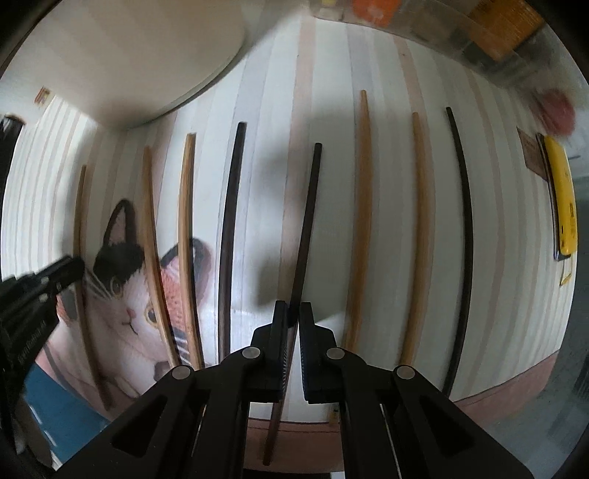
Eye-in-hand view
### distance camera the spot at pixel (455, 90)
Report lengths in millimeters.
111mm.

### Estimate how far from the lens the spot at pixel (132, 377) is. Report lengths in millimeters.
124mm.

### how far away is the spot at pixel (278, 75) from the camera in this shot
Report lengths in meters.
0.116m.

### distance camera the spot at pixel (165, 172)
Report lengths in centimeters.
11.8cm.

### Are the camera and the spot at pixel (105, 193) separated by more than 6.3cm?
Yes.

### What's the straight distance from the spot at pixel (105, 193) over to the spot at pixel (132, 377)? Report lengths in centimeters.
14.4cm.

